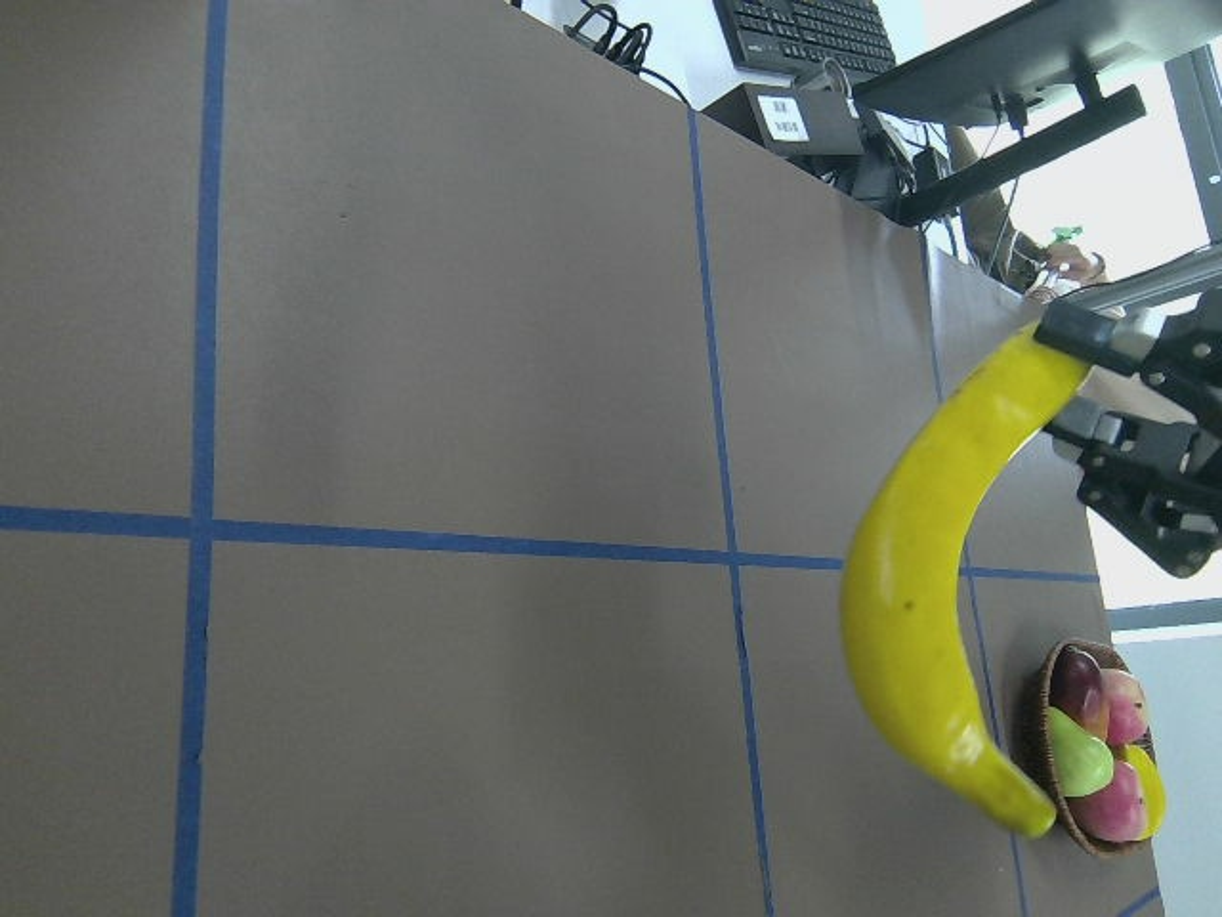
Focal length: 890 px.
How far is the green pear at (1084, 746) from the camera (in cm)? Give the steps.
True span ~ 5.1 cm
Opposite edges: (1052, 755), (1102, 742)
Span in pixels = sqrt((1102 - 1052)**2 + (755 - 742)**2) = 52 px
Depth = focal length * true span / span in pixels = 890 * 5.1 / 52 = 87.3 cm
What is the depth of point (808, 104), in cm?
101.4
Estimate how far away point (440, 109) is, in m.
0.575
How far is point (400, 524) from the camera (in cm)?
48.8
